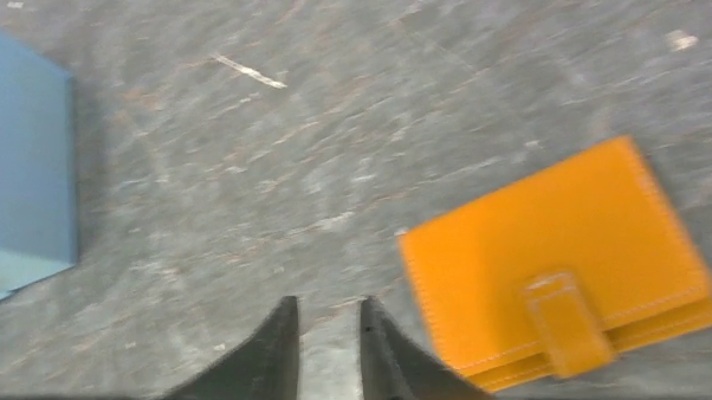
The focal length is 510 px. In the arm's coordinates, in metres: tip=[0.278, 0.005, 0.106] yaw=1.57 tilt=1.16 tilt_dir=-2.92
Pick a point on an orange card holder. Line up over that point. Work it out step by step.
Orange card holder: pixel (561, 278)
Spot straight below the gripper: (429, 326)
Offset right in the picture ≈ 0.059 m
Offset up in the picture ≈ 0.016 m
Picture right, in the arm's axes = (cos(yaw), sin(yaw)) = (cos(1.57), sin(1.57)) = (0.001, 1.000)
Picture up, in the arm's axes = (-sin(yaw), cos(yaw)) = (-1.000, 0.001)
Move = offset right * picture right + offset up * picture up = 0.059 * (0.001, 1.000) + 0.016 * (-1.000, 0.001) = (-0.016, 0.059) m
Goal = tip + move = (0.278, 0.005) + (-0.016, 0.059) = (0.262, 0.064) m
Distance to move = sqrt((-0.016)^2 + 0.059^2) = 0.061 m
Lined up before moving (within 0.02 m)? 0.061 >= 0.02, so no
